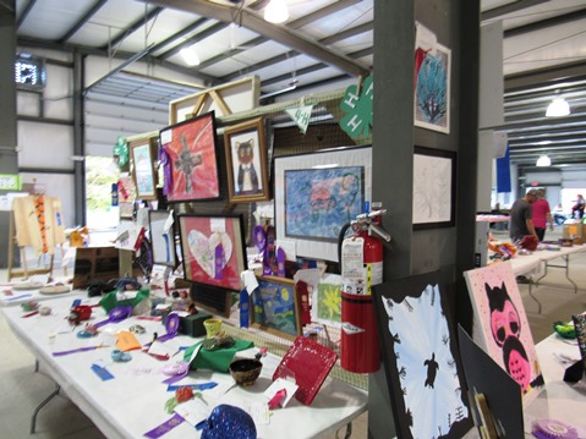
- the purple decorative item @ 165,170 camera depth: 2.6 m
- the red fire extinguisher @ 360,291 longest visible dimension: 0.5 m
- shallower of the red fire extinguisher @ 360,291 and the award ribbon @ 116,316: The red fire extinguisher
